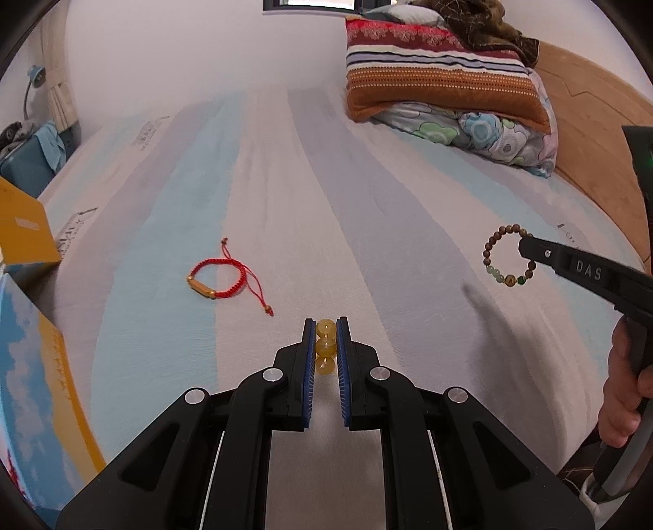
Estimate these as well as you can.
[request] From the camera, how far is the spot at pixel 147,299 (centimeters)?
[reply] 22 centimeters
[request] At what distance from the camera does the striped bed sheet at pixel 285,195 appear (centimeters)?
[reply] 37 centimeters
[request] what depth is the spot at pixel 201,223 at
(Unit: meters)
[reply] 0.32 meters
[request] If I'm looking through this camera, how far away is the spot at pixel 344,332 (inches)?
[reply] 4 inches
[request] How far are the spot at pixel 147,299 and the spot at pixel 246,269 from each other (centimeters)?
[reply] 12 centimeters
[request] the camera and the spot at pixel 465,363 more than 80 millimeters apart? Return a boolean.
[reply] true
